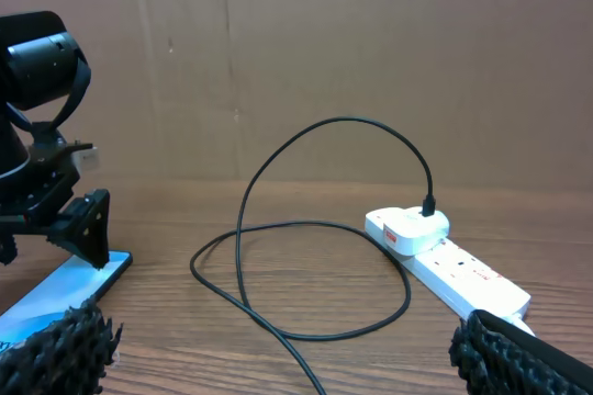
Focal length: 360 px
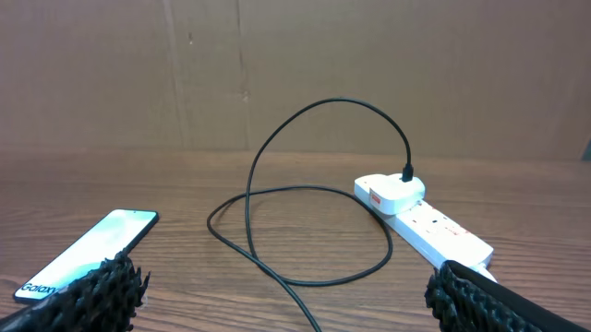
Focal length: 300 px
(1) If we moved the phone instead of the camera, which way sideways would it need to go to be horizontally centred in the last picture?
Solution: right
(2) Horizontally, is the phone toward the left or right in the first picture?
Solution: left
